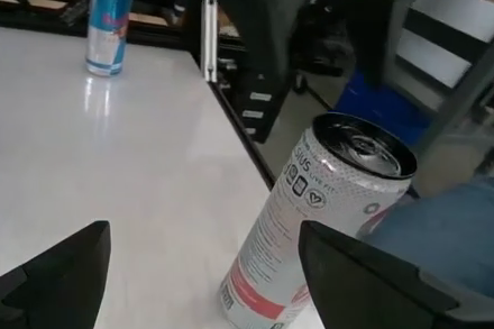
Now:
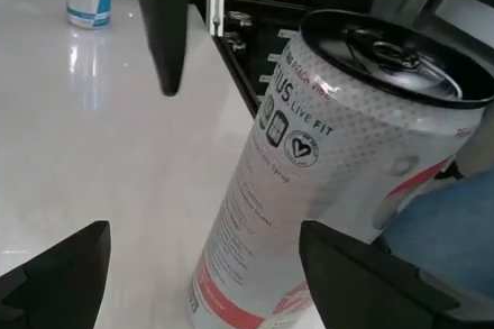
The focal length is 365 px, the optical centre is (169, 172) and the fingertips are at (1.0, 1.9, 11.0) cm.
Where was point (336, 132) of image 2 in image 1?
[336, 190]
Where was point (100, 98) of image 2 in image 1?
[119, 134]
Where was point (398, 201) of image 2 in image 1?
[369, 227]
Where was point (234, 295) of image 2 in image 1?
[264, 291]
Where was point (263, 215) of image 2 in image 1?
[289, 236]
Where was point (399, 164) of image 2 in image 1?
[369, 207]
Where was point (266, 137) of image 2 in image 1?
[292, 190]
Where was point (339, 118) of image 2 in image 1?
[338, 184]
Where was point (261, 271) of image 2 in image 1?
[285, 272]
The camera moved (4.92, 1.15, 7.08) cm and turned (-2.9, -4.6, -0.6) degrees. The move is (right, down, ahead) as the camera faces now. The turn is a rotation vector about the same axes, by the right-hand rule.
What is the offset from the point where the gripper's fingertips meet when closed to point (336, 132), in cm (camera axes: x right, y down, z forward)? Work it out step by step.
Same point in image 1: (336, 190)
Lens distortion: small
Corrected for the turn = (336, 190) rotated by (2.9, 4.6, 0.6) degrees = (373, 174)
Disparity in y = 174 - 132 = 42 px
Pixels from centre = 174 - 172 = 2 px
Depth = (focal length × move down - pixels from centre × move ahead) / disparity = (365 × 1.15 - 2 × 7.08) / 42 = (419.75 - 14.16) / 42 = 405.59 / 42 = 9.7 cm
Right of the camera = (x - centre x) × depth / focal length = (336 - 169) × 9.7 / 365 = 4.4 cm
Down from the camera = (y - centre y) × depth / focal length = (132 - 172) × 9.7 / 365 = -1.1 cm
From the fingertips = (right, down, depth) - fingertips = (4.4, -1.1, 9.7) - (1.0, 1.9, 11.0) = (3.4, -3.0, -1.3) cm
Between the fingers? no
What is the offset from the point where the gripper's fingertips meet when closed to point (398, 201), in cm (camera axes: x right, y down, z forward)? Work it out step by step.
Same point in image 1: (369, 227)
Lens distortion: small
Corrected for the turn = (369, 227) rotated by (2.9, 4.6, 0.6) degrees = (407, 213)
Disparity in y = 213 - 201 = 12 px
Pixels from centre = 213 - 172 = 41 px
Depth = (focal length × move down - pixels from centre × move ahead) / disparity = (365 × 1.15 - 41 × 7.08) / 12 = (419.75 - 290.28) / 12 = 129.47 / 12 = 10.8 cm
Right of the camera = (x - centre x) × depth / focal length = (398 - 169) × 10.8 / 365 = 6.8 cm
Down from the camera = (y - centre y) × depth / focal length = (201 - 172) × 10.8 / 365 = 0.9 cm
From the fingertips = (right, down, depth) - fingertips = (6.8, 0.9, 10.8) - (1.0, 1.9, 11.0) = (5.8, -1.0, -0.2) cm
Between the fingers? no
